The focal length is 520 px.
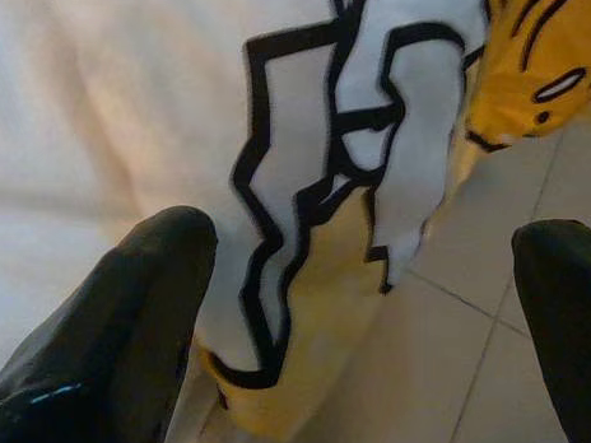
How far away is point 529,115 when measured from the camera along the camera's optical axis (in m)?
0.297

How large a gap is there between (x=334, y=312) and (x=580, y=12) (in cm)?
21.7

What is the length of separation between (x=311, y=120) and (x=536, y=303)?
0.066m

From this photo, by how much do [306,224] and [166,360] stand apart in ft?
0.213

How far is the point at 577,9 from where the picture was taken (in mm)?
261

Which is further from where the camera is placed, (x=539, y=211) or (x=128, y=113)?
(x=539, y=211)

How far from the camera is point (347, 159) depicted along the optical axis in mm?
141

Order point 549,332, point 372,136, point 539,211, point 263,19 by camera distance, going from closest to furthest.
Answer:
point 549,332 → point 263,19 → point 372,136 → point 539,211

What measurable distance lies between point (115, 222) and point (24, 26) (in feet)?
0.158

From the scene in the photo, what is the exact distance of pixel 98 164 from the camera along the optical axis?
0.408ft

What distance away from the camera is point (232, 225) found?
125 millimetres

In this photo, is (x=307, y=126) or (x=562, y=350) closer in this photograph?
(x=562, y=350)

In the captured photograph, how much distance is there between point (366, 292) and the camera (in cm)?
17.9

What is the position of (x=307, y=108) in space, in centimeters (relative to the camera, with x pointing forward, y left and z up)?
(12.5, -0.3, 2.7)

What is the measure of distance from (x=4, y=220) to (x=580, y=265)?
0.120 meters

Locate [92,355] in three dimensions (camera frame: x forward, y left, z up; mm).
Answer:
(63, 24, -16)

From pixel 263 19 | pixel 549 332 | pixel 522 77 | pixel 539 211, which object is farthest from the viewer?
pixel 539 211

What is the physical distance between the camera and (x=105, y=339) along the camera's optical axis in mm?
65

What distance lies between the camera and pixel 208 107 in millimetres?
113

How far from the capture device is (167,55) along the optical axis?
10.7 cm

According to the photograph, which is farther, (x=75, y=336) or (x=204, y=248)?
(x=204, y=248)

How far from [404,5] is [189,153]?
0.251ft

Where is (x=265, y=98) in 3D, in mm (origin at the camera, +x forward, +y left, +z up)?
(117, 7, 28)
